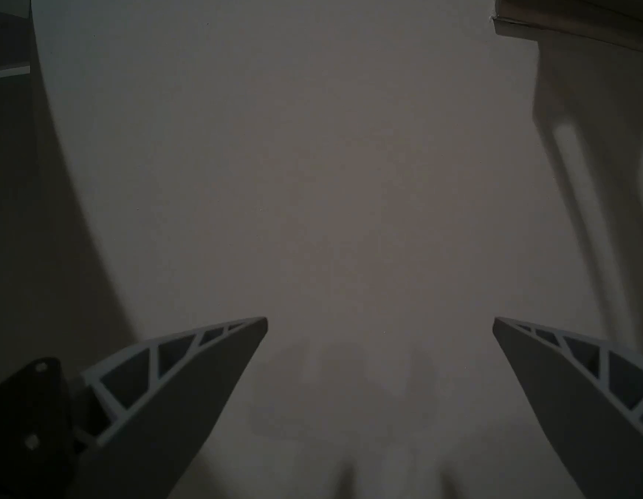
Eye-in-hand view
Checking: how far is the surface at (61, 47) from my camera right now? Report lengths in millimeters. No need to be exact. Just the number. 179
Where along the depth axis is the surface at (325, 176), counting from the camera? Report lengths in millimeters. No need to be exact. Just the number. 225
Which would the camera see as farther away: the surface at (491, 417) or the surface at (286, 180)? surface at (491, 417)
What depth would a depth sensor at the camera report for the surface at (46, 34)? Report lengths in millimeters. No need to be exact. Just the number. 175
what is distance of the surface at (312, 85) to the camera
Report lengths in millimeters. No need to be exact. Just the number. 206
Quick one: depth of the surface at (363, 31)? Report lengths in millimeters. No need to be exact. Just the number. 199
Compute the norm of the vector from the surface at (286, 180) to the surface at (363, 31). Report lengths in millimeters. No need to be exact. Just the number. 101
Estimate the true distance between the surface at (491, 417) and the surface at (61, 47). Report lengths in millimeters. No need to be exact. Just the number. 436
